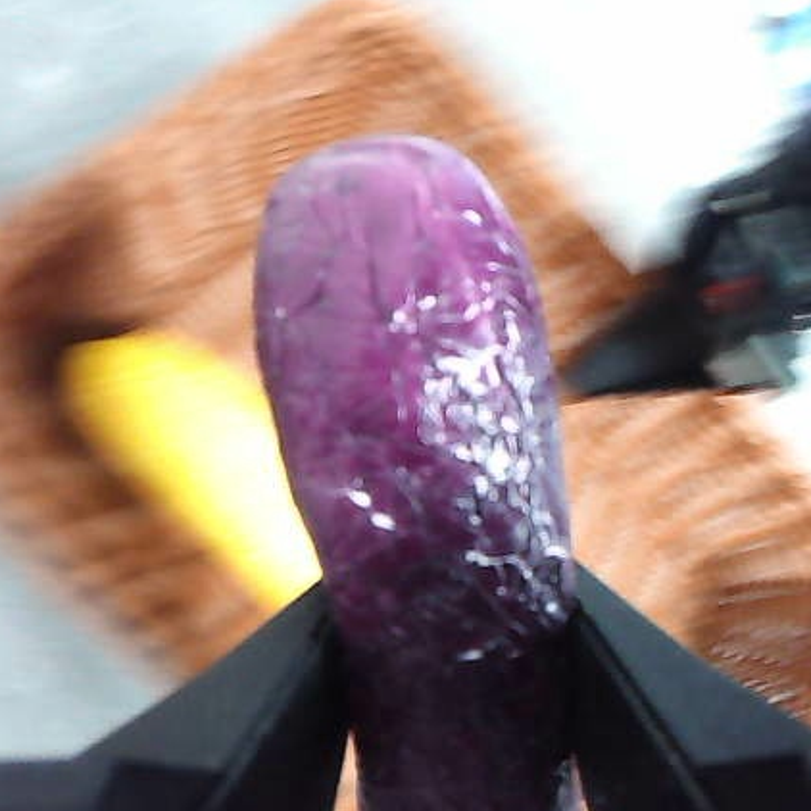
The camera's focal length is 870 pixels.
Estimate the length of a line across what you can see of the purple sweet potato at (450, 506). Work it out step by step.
Real size: about 2.9 cm
Edges: (310, 529), (561, 489)
Apparent size = sqrt((561 - 310)^2 + (529 - 489)^2) = 254 px
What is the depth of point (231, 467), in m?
0.294
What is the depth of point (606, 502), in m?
0.384
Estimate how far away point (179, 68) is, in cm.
41.8
